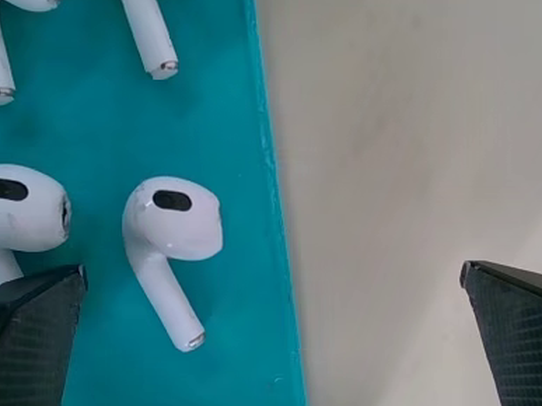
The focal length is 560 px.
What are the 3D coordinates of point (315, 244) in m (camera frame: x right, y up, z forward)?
(0.010, -0.009, 0.122)

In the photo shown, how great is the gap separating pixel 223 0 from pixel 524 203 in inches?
3.27

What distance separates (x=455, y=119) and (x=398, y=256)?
0.03 metres

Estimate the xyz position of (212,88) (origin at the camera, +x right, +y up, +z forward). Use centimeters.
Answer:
(-1.2, 2.3, 11.2)

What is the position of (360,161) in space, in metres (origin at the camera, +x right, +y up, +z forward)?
(0.020, 0.009, 0.124)

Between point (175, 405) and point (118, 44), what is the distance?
75 mm

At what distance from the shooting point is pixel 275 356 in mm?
120

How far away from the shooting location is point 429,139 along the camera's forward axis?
127 mm

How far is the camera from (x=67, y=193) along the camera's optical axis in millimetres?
108

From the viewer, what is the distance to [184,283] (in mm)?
114

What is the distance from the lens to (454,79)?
0.415ft

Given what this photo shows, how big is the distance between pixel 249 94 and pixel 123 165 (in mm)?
29

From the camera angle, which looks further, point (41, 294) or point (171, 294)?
point (171, 294)

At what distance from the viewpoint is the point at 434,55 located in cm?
12.5

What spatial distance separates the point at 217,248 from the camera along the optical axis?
0.325ft

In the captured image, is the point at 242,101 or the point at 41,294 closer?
the point at 41,294

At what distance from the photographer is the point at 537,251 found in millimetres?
134

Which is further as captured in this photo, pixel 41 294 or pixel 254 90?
pixel 254 90

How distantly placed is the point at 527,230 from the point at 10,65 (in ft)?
0.39

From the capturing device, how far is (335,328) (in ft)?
0.41

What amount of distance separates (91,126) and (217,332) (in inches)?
1.95
